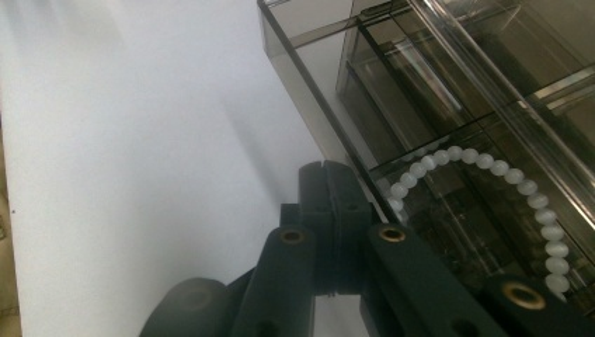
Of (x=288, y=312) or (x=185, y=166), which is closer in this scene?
(x=288, y=312)

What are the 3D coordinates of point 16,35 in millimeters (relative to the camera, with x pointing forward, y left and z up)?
(243, 224, 106)

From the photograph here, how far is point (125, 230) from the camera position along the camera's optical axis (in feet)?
0.60

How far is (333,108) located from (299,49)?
56mm

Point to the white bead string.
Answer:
[484,163]

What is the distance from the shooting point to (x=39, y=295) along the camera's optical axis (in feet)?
0.56

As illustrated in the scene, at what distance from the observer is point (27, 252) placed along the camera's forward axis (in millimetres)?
181

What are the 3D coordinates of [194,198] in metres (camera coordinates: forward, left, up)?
(0.191, 0.064, -0.019)

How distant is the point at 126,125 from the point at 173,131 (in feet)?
0.11

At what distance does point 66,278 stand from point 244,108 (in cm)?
14.8

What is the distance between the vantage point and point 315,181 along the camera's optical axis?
0.306 ft

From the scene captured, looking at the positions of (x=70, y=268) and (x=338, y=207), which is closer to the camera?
(x=338, y=207)

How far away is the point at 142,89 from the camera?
221 millimetres

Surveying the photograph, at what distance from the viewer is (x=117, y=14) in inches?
9.78

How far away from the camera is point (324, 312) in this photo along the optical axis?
16.5 centimetres

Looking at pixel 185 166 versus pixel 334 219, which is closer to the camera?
pixel 334 219

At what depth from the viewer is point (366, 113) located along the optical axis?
0.609 ft
